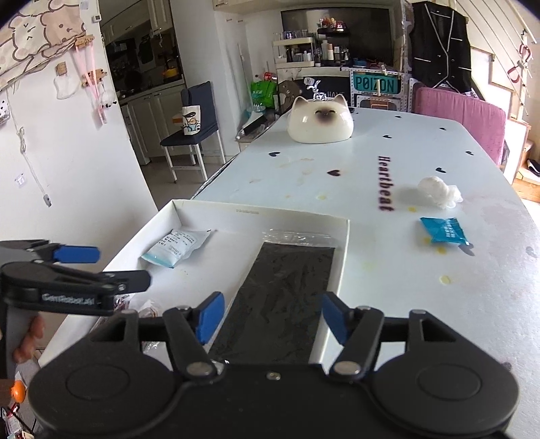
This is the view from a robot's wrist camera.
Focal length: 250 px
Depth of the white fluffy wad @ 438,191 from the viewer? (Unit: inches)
The depth is 13.6 inches.
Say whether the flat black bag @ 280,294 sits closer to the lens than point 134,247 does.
yep
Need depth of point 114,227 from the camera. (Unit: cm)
Roughly 115.3 centimetres.
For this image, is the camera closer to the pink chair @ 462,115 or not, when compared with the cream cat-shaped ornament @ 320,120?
nope
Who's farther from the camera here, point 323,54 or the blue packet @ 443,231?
Point 323,54 is more distant.
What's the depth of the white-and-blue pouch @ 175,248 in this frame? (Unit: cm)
Its depth is about 31.8 centimetres.
